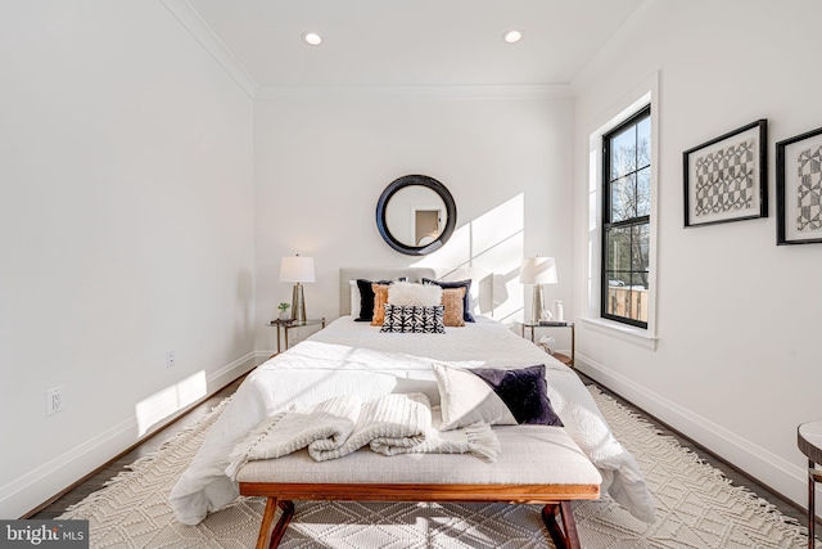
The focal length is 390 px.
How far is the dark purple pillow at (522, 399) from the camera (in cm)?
166.7
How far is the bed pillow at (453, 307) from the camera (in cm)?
335.4
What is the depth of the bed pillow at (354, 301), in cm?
386.3
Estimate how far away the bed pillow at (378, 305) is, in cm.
348.0
